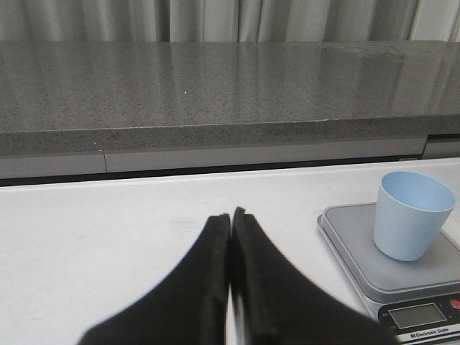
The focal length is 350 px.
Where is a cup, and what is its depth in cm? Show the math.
Pixel: (412, 225)
Edge pixels: (403, 260), (421, 174)
Size in the image = √((421 − 403)² + (260 − 174)²) = 88 px
True size ≈ 10.0 cm
Depth = focal length × true size / size in the image = 350 × 10.0 / 88 = 39.8 cm
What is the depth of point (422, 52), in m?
1.06
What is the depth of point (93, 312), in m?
0.38
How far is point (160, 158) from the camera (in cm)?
59.4
